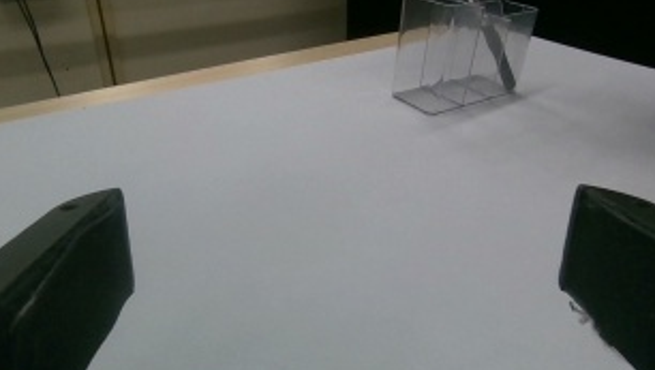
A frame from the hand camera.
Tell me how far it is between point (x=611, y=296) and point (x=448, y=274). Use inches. 7.1 inches
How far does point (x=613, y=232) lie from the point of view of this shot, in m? 0.088 meters
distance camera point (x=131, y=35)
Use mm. 1453 millimeters
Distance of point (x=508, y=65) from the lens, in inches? 18.2 inches
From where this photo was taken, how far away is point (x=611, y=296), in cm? 8.9 centimeters
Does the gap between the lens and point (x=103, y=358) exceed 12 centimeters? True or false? true
